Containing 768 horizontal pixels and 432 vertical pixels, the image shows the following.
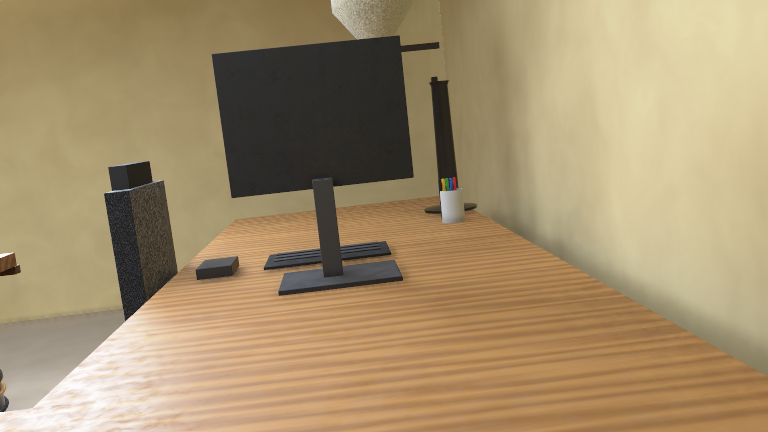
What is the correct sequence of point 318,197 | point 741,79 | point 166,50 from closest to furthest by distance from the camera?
point 741,79 → point 318,197 → point 166,50

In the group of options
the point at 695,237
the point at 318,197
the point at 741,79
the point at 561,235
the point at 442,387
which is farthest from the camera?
the point at 561,235

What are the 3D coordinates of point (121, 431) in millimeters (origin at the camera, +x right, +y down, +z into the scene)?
(-433, 355, 1080)

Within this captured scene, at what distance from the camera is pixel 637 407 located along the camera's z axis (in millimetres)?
970

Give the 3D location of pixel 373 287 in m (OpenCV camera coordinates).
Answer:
(-0.030, 0.203, 1.857)

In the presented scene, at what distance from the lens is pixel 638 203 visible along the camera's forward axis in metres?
1.983

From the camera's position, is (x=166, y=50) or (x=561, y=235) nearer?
(x=561, y=235)

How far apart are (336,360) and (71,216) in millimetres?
4420

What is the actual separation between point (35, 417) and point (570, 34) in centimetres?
203.5

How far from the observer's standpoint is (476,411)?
101.4 cm

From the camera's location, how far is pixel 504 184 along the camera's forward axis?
3.558 m

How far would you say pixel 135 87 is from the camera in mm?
4969

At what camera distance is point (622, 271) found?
2156 mm

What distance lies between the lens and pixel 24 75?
489.6 centimetres

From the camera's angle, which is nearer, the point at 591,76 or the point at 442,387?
the point at 442,387

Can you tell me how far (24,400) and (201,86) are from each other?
2.561 meters

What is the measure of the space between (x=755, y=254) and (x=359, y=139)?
3.594 ft

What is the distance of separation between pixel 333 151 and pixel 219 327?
651 mm

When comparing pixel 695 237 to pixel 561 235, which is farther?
pixel 561 235

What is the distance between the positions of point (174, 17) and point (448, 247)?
3.557 metres

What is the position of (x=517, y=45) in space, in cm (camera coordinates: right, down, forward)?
(61.6, -78.7, 302.6)

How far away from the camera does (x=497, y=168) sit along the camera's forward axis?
3671 millimetres

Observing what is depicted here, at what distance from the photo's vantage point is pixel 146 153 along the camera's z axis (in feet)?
16.531
